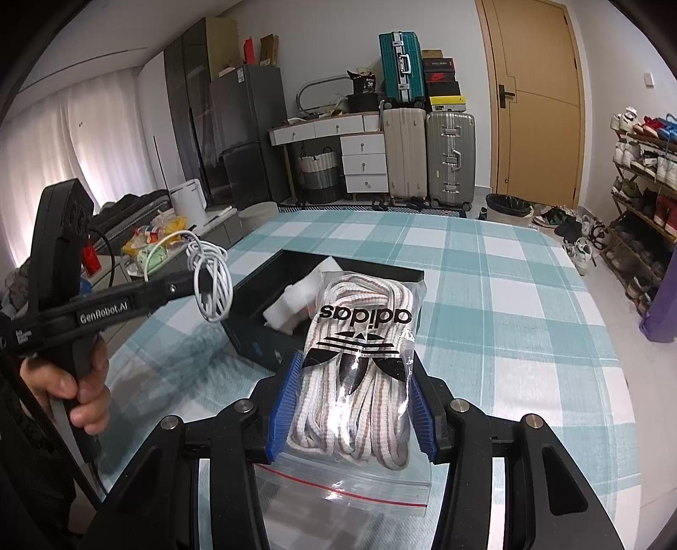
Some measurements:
Input: I'd like the distance from the camera to the surface at (279, 489).
Options: 0.153 m | 0.624 m | 0.309 m | 1.260 m
Output: 0.153 m
Input: camera to the surface at (546, 281) distance pls
Options: 0.666 m | 0.152 m | 0.318 m
Output: 0.318 m
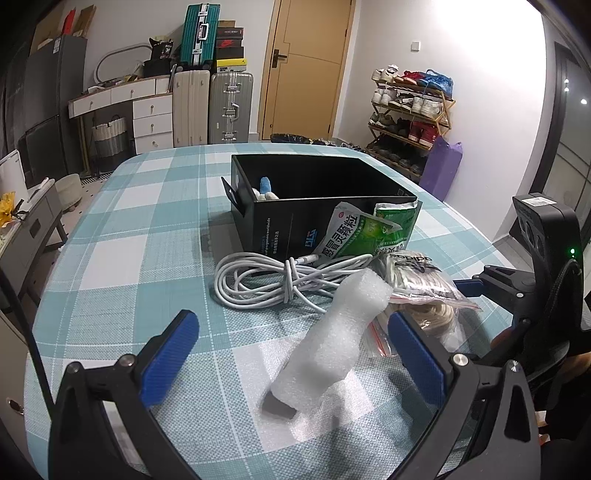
Input: I'd like the distance from the camera to the surface at (235, 218).
Options: 0.066 m | 0.034 m | 0.247 m | 0.127 m
Output: 0.247 m
Input: camera to the surface at (319, 335) distance pls
Options: 0.211 m | 0.111 m | 0.402 m
Output: 0.111 m
